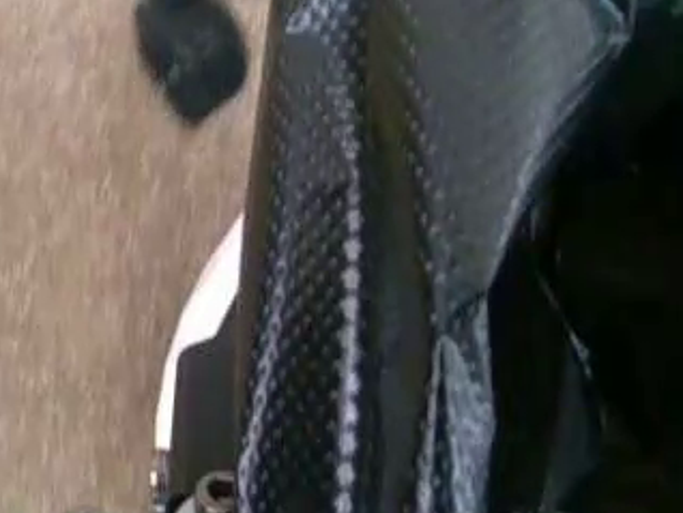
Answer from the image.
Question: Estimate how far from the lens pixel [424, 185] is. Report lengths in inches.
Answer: 3.3 in

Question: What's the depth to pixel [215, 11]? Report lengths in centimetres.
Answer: 39.8 cm

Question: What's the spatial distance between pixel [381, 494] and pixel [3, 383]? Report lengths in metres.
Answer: 0.277 m

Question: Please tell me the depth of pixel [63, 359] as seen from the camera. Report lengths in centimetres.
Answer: 31.9 cm

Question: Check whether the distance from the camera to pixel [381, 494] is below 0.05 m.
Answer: nope

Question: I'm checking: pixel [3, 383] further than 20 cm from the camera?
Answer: yep

